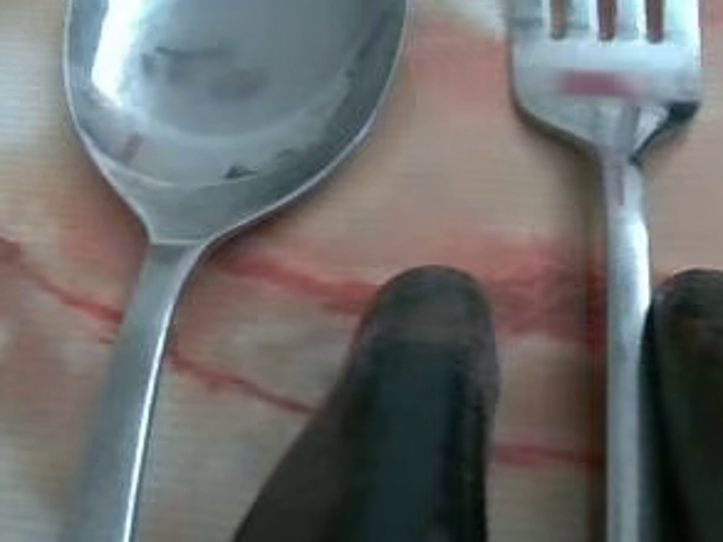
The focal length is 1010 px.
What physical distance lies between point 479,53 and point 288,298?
0.04m

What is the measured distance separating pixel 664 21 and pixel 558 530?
0.07m

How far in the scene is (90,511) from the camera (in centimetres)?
9.8

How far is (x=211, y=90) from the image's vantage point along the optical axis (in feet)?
0.38

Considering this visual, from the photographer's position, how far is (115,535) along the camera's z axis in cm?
9.6

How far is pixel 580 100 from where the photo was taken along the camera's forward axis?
12.3 centimetres

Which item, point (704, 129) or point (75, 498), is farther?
point (704, 129)

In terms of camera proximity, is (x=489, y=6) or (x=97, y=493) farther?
(x=489, y=6)

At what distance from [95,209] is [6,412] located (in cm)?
2.8

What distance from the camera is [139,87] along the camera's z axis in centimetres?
11.5

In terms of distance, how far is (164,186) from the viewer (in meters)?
0.11

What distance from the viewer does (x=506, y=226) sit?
11.7 centimetres

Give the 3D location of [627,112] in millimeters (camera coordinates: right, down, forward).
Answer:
(32, -19, 121)

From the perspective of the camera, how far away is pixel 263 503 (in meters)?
0.08

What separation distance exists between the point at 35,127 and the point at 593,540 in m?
0.09

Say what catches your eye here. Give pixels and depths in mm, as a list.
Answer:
- spoon (233, 1): 118 mm
- fork (612, 70): 125 mm

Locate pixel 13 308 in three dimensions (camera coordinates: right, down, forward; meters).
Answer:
(-0.040, 0.005, 0.118)

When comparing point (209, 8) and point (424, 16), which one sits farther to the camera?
point (424, 16)
